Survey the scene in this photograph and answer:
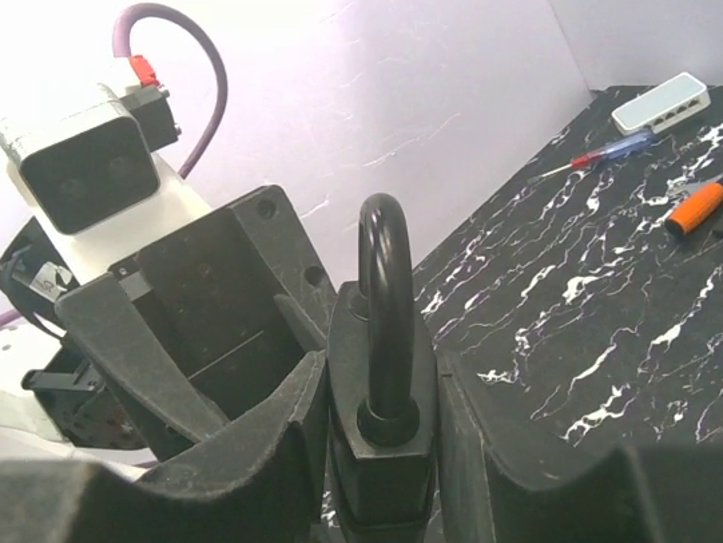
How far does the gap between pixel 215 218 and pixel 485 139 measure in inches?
28.24

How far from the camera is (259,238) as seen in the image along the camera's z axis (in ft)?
0.726

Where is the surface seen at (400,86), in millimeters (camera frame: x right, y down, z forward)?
(55, -255, 805)

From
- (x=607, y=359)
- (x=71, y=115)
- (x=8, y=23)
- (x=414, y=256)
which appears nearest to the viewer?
(x=71, y=115)

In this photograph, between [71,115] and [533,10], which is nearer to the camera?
[71,115]

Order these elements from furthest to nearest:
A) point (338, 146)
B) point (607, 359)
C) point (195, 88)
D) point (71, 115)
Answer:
point (338, 146) > point (195, 88) > point (607, 359) > point (71, 115)

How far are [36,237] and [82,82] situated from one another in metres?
0.098

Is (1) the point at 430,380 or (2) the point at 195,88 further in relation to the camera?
(2) the point at 195,88

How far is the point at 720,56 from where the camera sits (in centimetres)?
69.1

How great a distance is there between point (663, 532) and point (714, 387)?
0.481 m

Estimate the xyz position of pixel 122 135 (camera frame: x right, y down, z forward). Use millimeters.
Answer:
(-84, -47, 209)

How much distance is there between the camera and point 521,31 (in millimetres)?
857

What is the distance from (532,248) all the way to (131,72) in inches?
22.00

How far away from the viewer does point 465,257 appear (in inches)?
30.00

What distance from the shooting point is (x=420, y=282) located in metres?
0.781

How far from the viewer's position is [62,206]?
21.0 cm

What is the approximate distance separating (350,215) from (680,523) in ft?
2.619

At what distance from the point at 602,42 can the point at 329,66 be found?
0.406 meters

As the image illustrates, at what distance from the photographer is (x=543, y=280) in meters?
0.638

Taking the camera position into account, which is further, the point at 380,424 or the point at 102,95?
the point at 102,95

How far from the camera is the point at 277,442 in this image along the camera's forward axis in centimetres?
8.4

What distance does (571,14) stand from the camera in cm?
84.7

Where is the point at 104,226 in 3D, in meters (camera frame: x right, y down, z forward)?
(-0.097, -0.017, 0.224)
